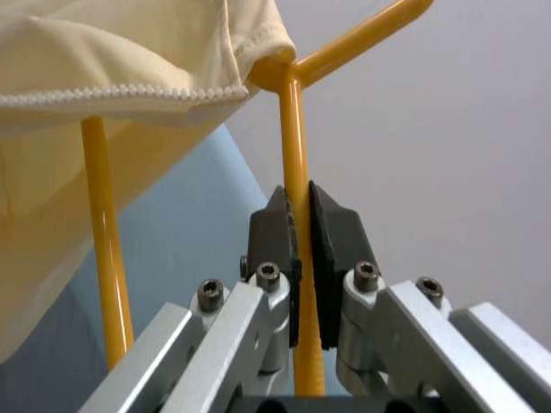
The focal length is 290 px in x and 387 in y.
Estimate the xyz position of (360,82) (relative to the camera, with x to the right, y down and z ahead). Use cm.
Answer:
(18.9, -20.8, 65.8)

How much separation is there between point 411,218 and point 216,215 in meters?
0.40

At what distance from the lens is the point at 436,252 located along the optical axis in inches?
23.88

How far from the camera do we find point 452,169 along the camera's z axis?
0.61 meters

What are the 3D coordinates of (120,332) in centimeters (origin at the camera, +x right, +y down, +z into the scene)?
(-6.7, 4.1, 12.5)

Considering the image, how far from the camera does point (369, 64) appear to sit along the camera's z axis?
2.152 ft

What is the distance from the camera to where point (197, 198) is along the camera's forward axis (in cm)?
57.6

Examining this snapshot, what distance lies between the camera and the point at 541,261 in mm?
569

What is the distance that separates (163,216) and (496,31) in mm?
744

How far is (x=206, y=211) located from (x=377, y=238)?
0.36 metres

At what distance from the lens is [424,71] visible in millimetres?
634

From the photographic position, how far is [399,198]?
62.8 cm

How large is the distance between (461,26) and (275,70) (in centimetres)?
66.8

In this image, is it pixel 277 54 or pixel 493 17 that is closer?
pixel 277 54

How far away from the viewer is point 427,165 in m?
0.62

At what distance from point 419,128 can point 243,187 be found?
387 millimetres

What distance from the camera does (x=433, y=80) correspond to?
63.0 cm

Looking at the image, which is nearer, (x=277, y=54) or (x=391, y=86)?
(x=277, y=54)

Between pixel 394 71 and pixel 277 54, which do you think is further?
pixel 394 71

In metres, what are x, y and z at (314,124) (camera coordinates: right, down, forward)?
(0.088, -0.140, 0.669)

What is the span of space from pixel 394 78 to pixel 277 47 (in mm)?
591
